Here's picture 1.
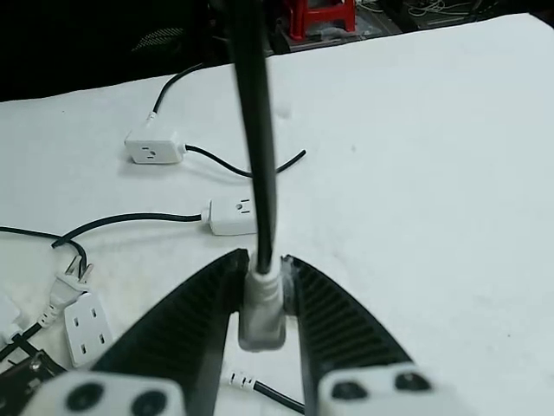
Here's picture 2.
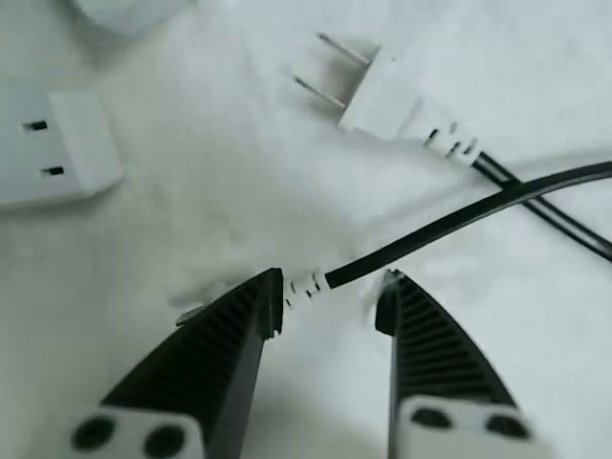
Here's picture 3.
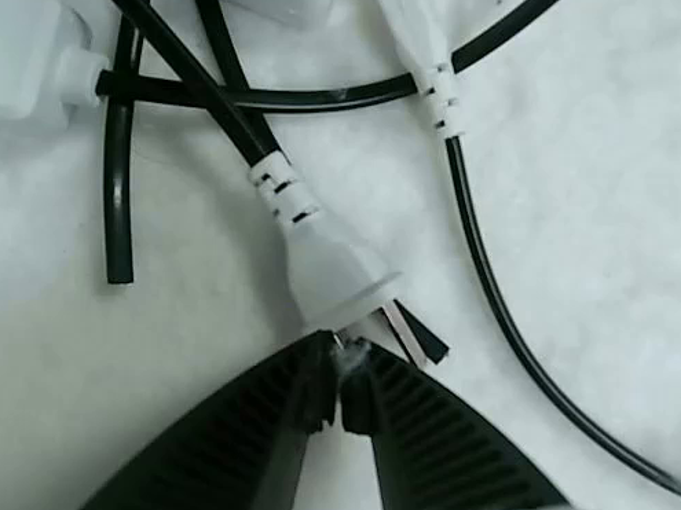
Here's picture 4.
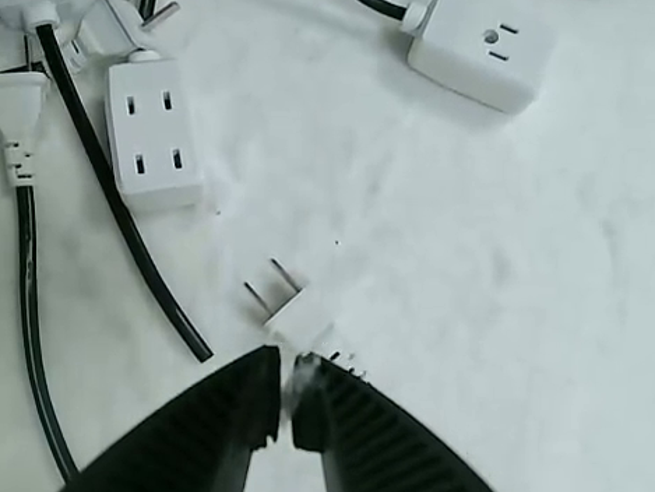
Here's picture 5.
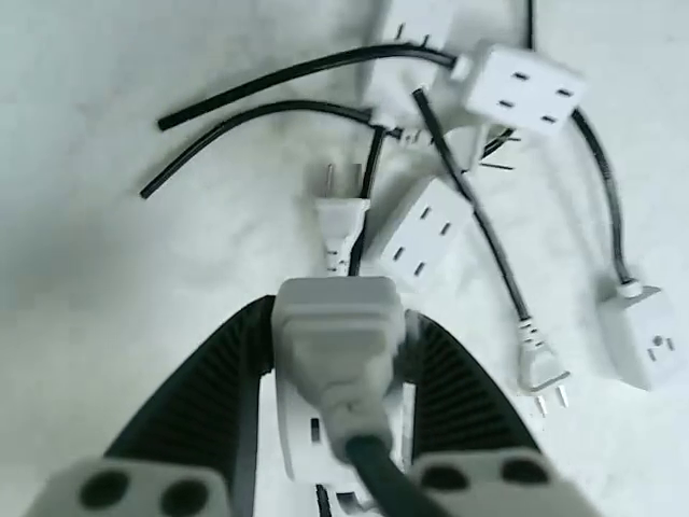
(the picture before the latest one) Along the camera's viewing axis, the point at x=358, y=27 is 0.25 meters out.
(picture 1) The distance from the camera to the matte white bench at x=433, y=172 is 0.35 meters.
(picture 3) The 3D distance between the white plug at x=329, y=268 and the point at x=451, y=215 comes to 0.03 meters.
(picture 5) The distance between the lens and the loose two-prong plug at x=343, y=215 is 0.21 meters.
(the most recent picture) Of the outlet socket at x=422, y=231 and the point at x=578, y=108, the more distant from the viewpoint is the point at x=578, y=108.
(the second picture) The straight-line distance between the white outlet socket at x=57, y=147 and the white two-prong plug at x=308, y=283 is 0.08 meters.
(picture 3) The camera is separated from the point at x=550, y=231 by 0.14 meters.
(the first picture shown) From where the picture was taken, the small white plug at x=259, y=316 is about 0.12 meters away.
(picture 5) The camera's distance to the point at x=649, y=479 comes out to 0.27 meters.
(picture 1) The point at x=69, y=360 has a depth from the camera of 0.27 meters.
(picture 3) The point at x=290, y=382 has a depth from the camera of 0.11 meters.
